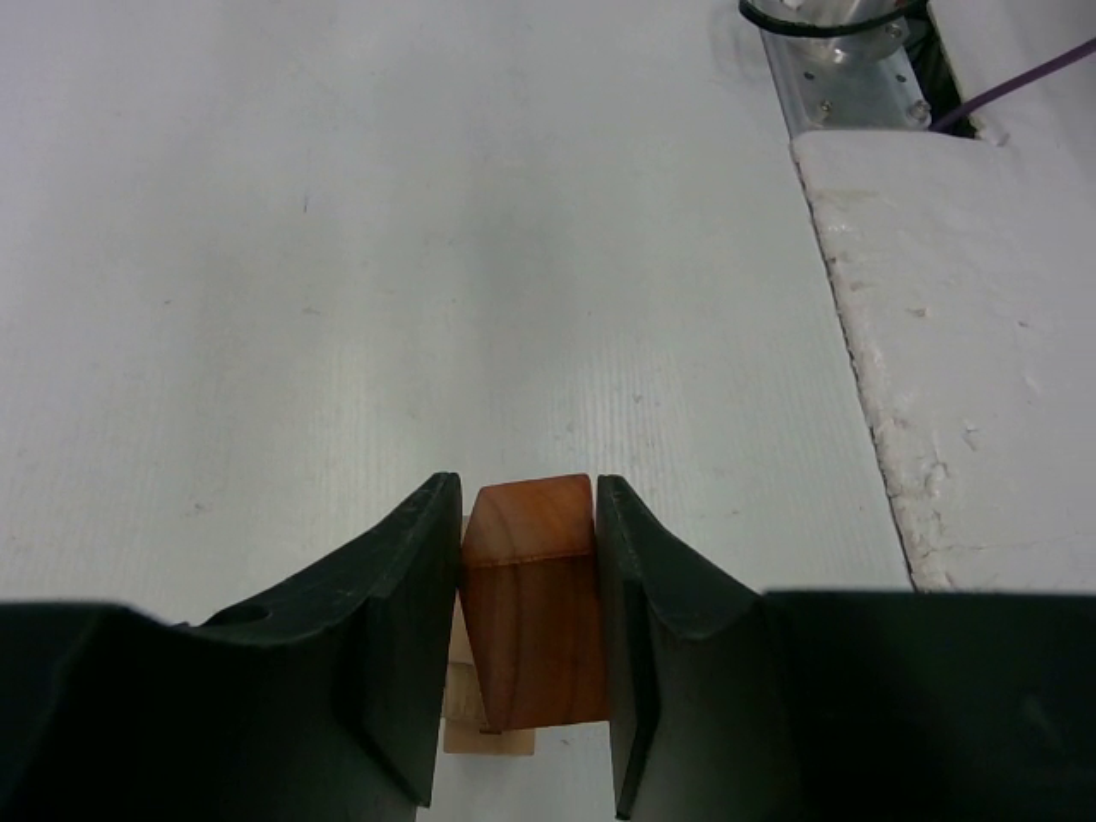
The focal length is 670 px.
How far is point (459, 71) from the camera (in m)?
0.39
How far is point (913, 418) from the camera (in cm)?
33.6
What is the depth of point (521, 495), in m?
0.16
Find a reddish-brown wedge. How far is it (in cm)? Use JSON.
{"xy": [531, 591], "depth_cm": 14.5}
